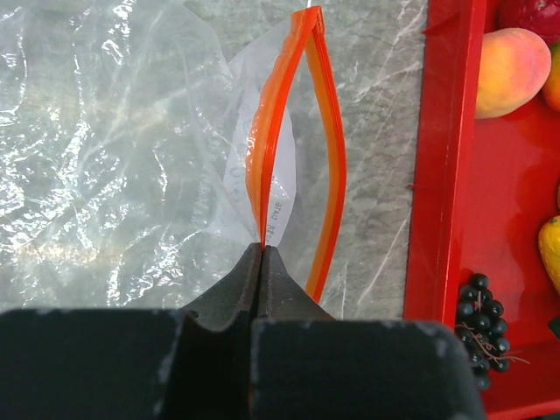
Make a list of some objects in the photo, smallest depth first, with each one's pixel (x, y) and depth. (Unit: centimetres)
1. peach: [515, 63], 27.7 cm
2. black grape bunch: [480, 325], 35.1 cm
3. red tray: [485, 190], 36.8 cm
4. yellow fruit: [549, 237], 37.4 cm

